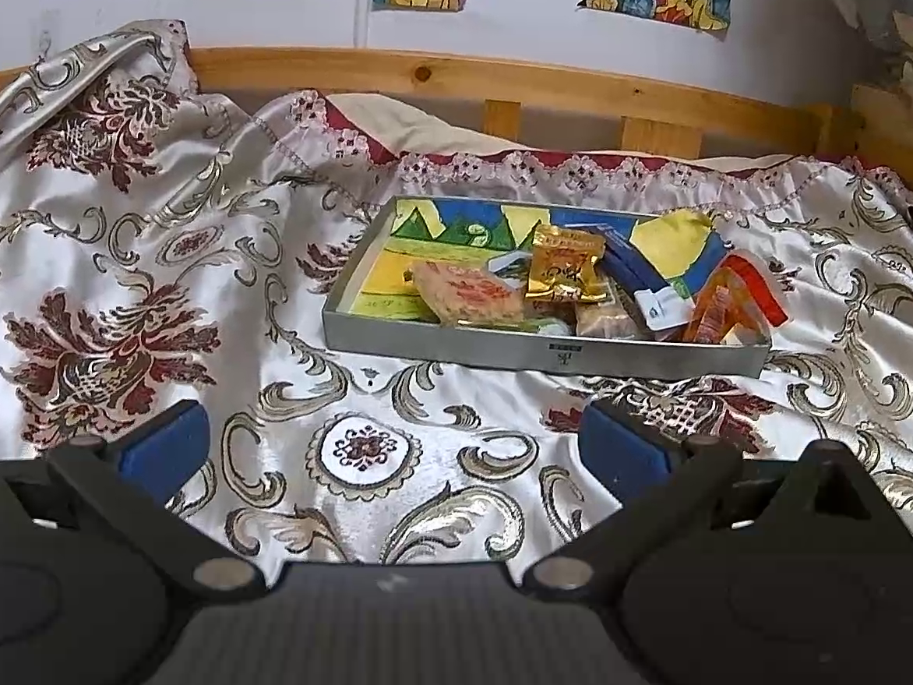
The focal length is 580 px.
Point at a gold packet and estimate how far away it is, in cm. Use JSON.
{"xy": [564, 262], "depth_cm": 45.4}
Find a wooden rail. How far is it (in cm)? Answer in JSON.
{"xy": [467, 84], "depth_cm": 72.3}
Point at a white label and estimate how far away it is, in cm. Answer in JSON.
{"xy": [662, 309], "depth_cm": 39.5}
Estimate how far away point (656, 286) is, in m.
0.415
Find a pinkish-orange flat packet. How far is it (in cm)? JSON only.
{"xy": [471, 293], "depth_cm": 43.9}
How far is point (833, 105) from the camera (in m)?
0.707
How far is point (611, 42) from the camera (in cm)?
73.7
